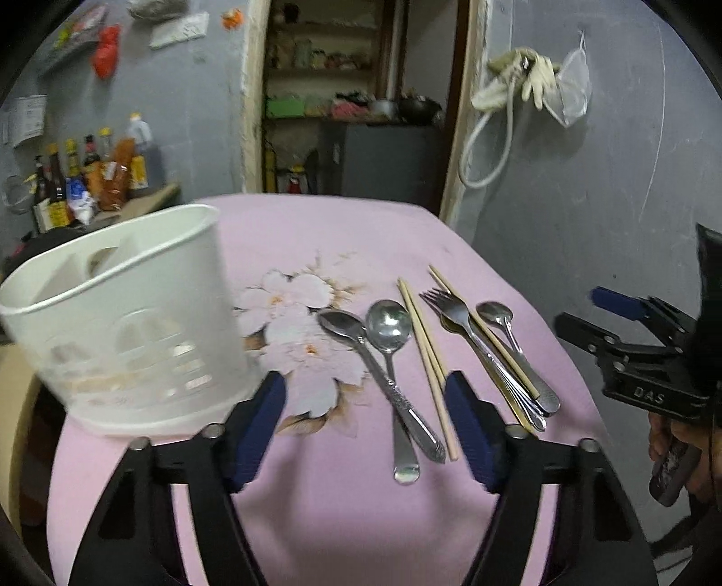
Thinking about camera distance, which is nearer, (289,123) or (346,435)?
(346,435)

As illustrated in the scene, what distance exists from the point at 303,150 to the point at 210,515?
7.128 feet

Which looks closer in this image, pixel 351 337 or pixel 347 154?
pixel 351 337

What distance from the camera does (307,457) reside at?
0.149 metres

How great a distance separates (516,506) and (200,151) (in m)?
0.903

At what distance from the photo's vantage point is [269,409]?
0.093 m

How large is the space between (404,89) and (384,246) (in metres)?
1.716

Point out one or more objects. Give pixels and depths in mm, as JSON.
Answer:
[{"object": "white utensil holder", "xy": [131, 325], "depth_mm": 92}, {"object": "pink flowered desk", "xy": [316, 519], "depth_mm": 119}, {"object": "fork", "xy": [456, 316], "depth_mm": 243}, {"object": "small spoon", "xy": [497, 316], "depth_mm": 247}]

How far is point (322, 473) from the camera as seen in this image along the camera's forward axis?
14.2 centimetres

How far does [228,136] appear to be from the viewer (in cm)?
61.6

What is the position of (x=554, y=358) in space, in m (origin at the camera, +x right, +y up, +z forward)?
(0.190, -0.053, 0.223)

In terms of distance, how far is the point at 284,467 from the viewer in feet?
0.465

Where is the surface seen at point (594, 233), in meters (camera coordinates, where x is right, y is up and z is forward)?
(0.606, 0.185, 0.517)

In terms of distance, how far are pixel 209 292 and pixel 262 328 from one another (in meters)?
0.116

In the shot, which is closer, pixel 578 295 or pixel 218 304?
pixel 218 304

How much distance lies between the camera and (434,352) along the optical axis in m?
0.224

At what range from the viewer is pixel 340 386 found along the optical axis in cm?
19.5

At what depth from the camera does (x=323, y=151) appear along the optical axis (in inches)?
52.96
